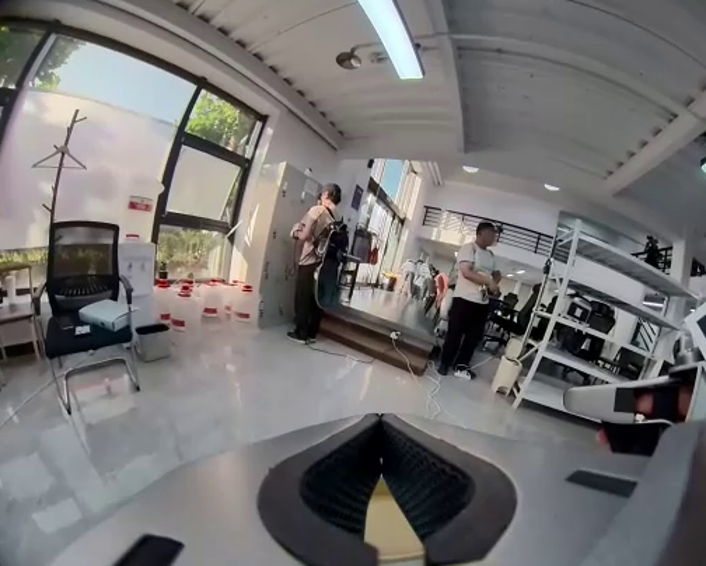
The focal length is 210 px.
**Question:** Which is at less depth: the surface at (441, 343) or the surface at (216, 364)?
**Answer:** The surface at (216, 364)

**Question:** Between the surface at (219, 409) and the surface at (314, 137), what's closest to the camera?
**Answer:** The surface at (219, 409)

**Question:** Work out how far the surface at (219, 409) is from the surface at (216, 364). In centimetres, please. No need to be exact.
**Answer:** About 51 cm

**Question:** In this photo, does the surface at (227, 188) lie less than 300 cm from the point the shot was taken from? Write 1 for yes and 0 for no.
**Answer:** 1

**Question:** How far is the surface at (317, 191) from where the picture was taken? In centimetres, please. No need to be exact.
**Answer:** About 256 cm

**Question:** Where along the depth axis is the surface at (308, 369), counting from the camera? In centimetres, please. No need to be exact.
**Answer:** About 172 cm

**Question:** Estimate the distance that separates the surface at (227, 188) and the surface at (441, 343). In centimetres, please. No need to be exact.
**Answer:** About 330 cm

